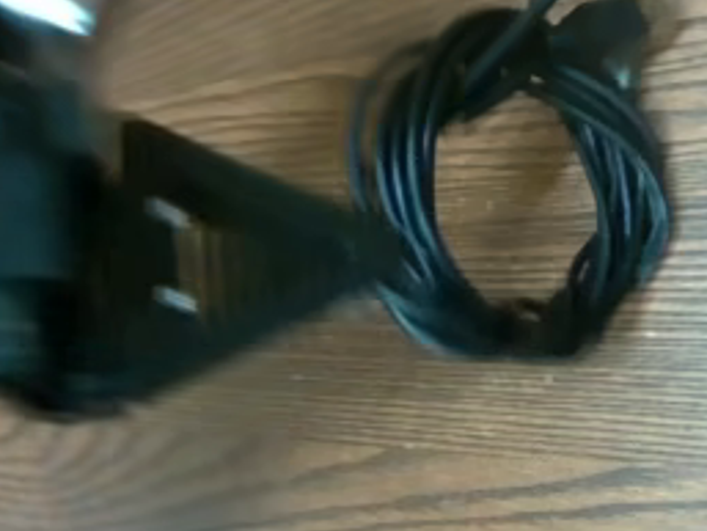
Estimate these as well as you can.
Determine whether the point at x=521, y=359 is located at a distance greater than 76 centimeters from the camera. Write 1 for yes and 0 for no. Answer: 0
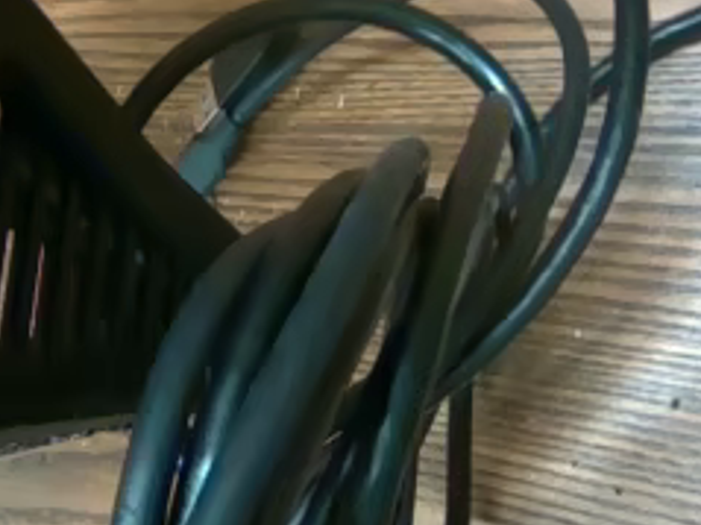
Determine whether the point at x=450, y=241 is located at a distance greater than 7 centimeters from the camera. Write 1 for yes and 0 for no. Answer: 1
